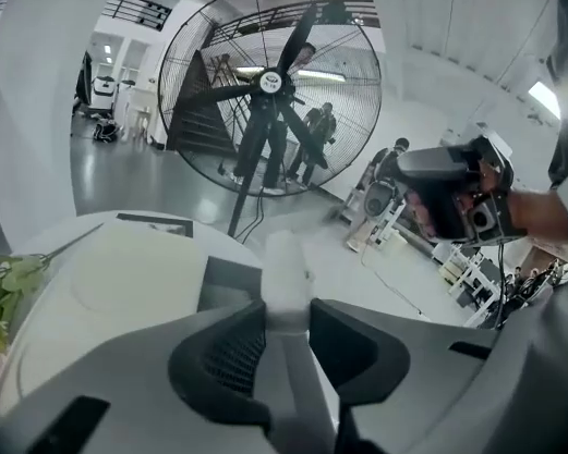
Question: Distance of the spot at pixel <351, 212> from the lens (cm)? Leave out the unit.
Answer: 304.7

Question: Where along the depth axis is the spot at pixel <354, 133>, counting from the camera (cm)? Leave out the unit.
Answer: 51.5

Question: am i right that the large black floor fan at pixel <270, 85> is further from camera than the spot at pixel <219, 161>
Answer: no

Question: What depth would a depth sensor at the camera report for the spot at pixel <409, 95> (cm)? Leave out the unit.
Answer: 193.6

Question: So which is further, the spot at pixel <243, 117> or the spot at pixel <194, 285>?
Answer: spot at pixel <243, 117>

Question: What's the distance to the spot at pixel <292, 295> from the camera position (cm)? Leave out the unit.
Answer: 10.4

